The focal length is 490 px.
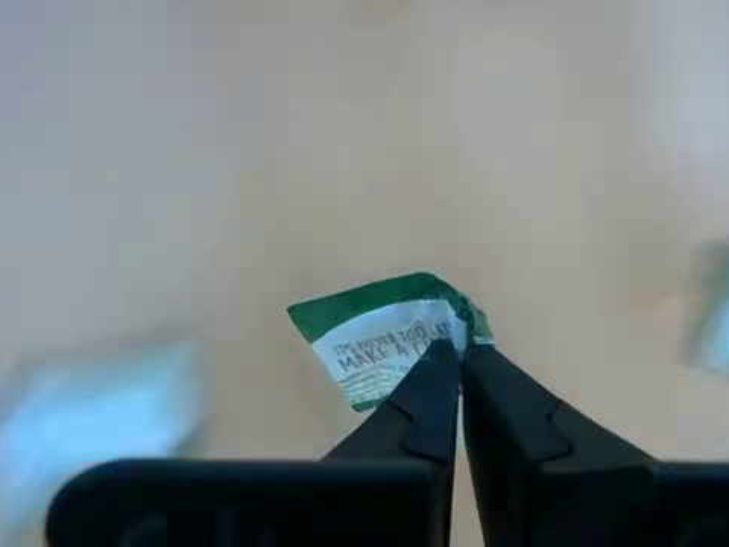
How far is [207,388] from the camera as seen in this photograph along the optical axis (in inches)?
6.29

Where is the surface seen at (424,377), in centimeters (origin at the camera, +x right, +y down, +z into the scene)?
(1.0, 1.8, 8.3)

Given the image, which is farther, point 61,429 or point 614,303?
point 614,303

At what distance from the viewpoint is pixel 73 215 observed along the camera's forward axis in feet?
0.52

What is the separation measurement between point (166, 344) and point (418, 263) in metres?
0.08

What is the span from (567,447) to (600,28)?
7.11 inches

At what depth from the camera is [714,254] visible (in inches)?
7.12

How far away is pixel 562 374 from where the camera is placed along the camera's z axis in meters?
0.17

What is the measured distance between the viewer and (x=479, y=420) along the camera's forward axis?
3.20 inches

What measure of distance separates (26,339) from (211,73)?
9.9cm

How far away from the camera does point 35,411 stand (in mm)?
154

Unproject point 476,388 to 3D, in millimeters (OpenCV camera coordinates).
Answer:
(19, 20, 83)

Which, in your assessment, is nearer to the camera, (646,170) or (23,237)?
(23,237)

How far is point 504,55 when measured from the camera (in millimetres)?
176

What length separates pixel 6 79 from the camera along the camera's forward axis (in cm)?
15.8

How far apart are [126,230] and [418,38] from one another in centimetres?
11.6
